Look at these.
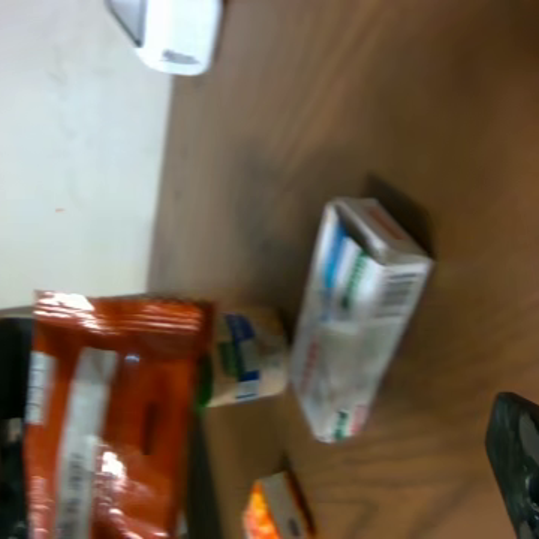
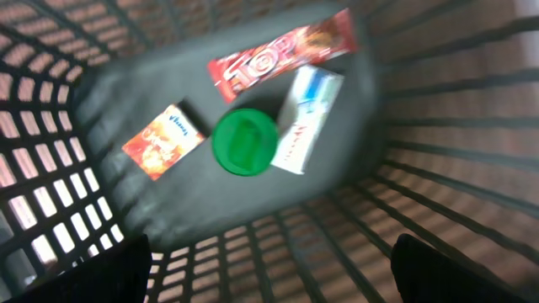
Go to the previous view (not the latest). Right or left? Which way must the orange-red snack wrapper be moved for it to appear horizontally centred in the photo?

Right

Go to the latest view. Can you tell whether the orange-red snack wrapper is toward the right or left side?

Left

